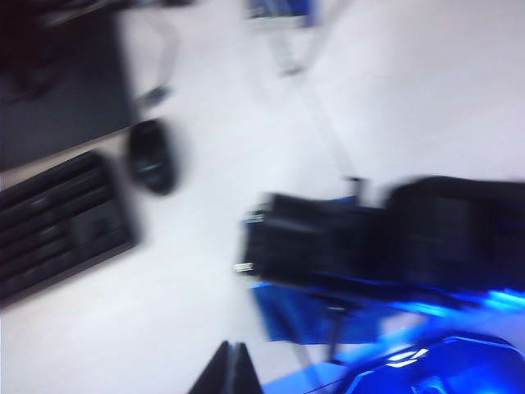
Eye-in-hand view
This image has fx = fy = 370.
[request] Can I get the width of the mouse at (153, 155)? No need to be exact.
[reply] about 0.06 m
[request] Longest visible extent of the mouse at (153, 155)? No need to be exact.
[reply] about 0.11 m
